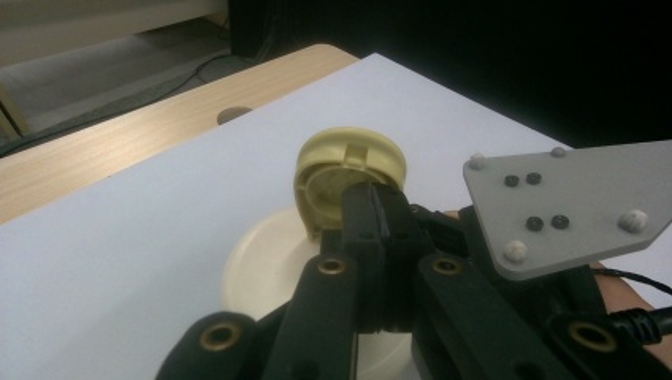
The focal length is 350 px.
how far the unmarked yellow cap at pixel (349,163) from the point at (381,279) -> approximately 35 millimeters
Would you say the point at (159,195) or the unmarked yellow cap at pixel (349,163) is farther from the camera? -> the point at (159,195)
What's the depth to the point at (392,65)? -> approximately 502 millimeters
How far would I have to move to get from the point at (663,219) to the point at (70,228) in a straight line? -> approximately 325 millimeters
